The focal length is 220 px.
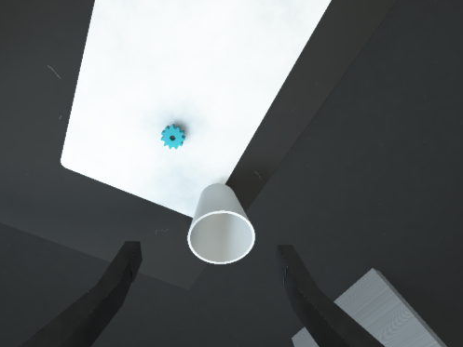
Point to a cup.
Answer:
(220, 229)

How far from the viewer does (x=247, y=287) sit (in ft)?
5.04

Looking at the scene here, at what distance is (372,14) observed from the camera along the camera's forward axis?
29.8 cm

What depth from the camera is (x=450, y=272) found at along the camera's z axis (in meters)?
1.65

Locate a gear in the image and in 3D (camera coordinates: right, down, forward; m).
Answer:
[171,140], at (-0.092, -0.050, 0.314)

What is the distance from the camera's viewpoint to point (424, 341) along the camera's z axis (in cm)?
119.0

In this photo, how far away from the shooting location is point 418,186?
52.22 inches

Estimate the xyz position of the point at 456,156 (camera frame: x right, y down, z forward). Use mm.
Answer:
(1139, -90, 1271)

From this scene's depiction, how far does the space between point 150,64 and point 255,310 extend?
1817 millimetres

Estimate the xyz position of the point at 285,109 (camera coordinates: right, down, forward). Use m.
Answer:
(0.075, -0.094, 0.332)

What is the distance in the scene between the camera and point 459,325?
1.93 meters

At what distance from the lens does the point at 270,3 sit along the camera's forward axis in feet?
0.91

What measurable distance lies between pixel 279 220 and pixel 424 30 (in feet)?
3.45

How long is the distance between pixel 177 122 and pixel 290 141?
0.18 metres

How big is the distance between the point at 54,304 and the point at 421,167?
8.211ft

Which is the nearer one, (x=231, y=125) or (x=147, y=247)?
(x=231, y=125)

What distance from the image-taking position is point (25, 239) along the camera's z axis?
3.886 feet
